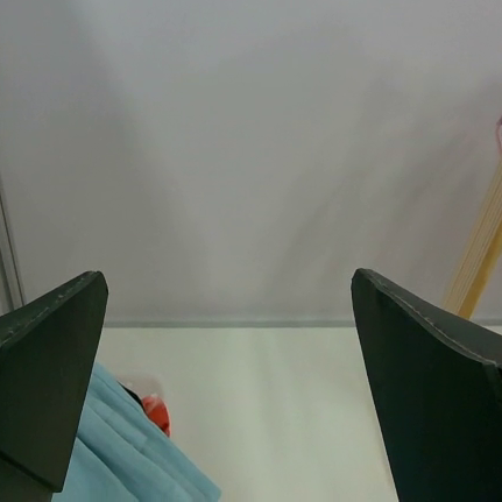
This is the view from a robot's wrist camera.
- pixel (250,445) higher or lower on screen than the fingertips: lower
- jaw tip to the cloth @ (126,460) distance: 31.3 cm
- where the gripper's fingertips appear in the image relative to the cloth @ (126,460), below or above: above
